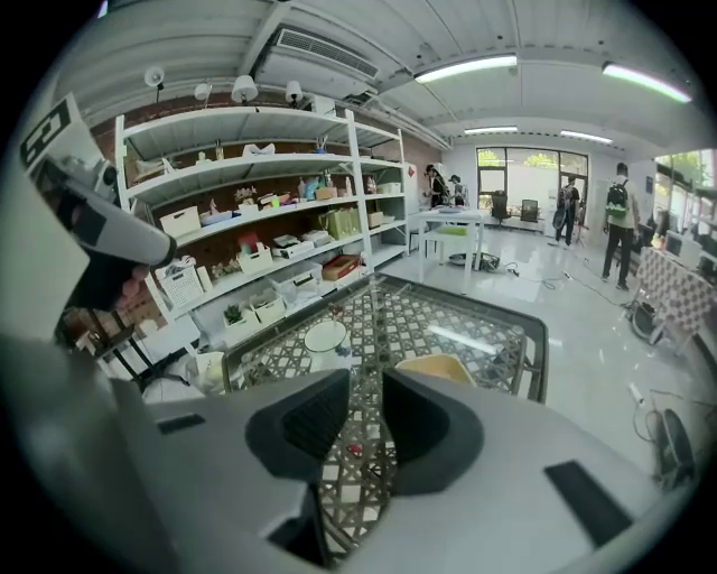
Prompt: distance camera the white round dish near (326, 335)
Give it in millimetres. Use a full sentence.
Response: The white round dish near (326, 335) has a depth from the camera of 298 millimetres.

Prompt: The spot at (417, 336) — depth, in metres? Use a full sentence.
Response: The distance between the lens and the spot at (417, 336) is 0.376 metres.

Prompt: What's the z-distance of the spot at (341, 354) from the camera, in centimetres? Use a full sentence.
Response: The estimated depth of the spot at (341, 354) from the camera is 26.2 centimetres.

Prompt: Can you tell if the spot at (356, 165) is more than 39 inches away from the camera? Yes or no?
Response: yes

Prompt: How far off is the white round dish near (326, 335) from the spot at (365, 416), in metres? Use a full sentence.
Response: Going straight from the spot at (365, 416) to the white round dish near (326, 335) covers 0.154 metres.

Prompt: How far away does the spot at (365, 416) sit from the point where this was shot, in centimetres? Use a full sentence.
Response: In this image, the depth of the spot at (365, 416) is roughly 23.6 centimetres.

